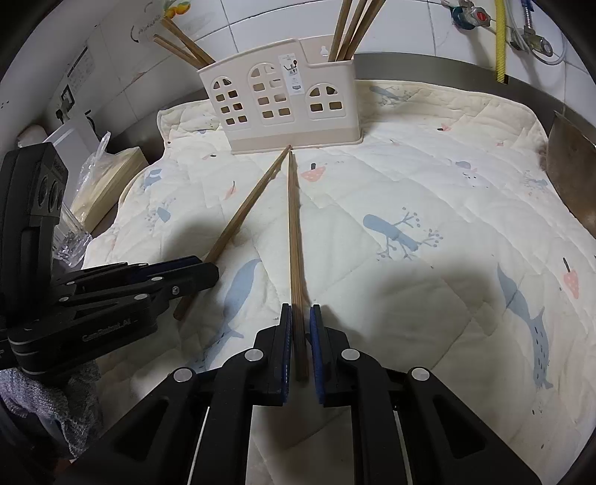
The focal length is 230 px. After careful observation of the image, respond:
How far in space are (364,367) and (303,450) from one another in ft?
0.198

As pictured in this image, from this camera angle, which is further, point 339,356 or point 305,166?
point 305,166

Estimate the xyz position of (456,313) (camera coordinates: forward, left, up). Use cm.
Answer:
(10.5, -9.1, -3.4)

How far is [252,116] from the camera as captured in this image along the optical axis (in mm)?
252

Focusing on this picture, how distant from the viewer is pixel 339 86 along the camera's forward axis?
0.199 m

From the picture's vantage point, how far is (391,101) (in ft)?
0.883

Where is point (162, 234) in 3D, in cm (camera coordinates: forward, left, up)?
(22.1, 14.9, 2.1)

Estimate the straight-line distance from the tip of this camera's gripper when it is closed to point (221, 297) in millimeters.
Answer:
58

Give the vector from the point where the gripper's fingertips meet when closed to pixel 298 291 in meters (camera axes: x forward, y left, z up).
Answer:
(0.009, 0.001, 0.014)

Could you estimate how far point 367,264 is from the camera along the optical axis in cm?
14.2

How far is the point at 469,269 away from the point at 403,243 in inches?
1.99

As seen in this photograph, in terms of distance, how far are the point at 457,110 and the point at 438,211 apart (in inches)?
9.53

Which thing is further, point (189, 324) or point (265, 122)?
point (265, 122)

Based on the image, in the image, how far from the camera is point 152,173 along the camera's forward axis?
333mm

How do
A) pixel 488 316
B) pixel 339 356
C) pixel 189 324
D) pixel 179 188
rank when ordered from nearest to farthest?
pixel 339 356
pixel 488 316
pixel 189 324
pixel 179 188

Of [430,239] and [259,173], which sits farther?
[259,173]

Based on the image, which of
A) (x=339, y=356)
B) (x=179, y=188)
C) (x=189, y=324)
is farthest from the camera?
(x=179, y=188)

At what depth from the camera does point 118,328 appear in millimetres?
74

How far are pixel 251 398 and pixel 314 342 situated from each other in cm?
3.6

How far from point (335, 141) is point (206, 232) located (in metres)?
0.185

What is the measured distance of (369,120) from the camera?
0.949 ft

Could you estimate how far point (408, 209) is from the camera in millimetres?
164

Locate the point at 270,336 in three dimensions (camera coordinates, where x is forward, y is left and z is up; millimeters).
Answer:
(93, 11, -35)

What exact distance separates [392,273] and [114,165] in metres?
0.576

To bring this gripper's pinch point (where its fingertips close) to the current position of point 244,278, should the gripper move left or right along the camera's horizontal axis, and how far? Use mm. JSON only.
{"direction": "left", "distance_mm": 38}

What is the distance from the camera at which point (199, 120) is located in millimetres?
348

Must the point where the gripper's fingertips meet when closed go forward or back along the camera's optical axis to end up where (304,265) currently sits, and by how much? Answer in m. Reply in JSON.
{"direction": "forward", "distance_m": 0.024}
